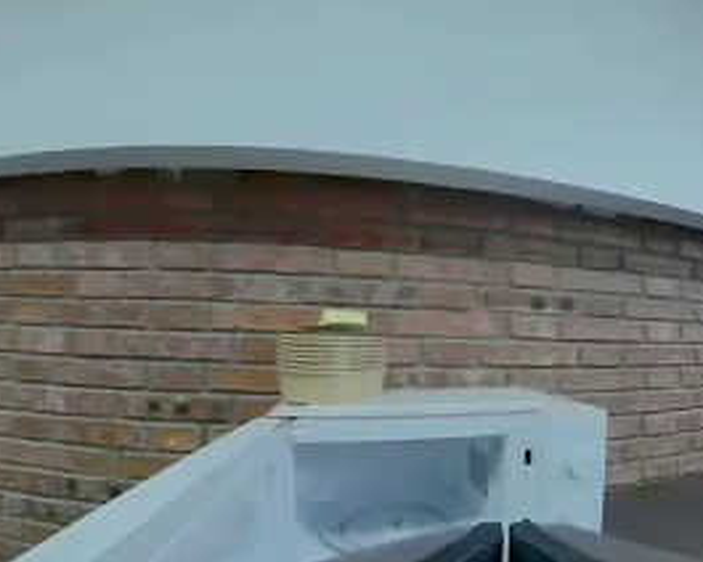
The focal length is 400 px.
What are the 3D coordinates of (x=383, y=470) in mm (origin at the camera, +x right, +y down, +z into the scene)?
(43, 344, 690)

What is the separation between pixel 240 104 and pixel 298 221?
240mm

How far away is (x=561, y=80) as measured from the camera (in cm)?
72.2

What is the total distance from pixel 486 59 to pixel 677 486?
1.04 m

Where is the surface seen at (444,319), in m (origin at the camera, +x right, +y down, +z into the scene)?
(0.181, 0.076, 0.784)

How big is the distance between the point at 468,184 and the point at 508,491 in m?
0.57

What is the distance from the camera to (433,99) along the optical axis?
0.72 m

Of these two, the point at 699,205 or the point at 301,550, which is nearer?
the point at 301,550

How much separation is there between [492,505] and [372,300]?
439mm

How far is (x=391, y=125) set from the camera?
2.326ft

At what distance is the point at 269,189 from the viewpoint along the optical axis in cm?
83.8

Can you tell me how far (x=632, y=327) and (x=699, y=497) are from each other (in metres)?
0.42

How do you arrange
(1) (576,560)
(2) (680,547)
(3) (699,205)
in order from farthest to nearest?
1. (3) (699,205)
2. (2) (680,547)
3. (1) (576,560)

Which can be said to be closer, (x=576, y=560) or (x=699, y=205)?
(x=576, y=560)

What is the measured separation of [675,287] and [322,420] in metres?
0.90

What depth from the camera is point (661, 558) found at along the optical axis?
0.188ft

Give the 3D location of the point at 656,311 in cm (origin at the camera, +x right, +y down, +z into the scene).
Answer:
(71.7, 6.0, 76.6)

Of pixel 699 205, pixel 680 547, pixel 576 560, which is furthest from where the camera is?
pixel 699 205

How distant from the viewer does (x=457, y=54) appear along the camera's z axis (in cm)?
73.3

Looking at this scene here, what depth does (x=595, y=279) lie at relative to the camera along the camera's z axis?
78.6 cm

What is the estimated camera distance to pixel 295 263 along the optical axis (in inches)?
31.97

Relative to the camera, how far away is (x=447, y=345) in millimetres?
776
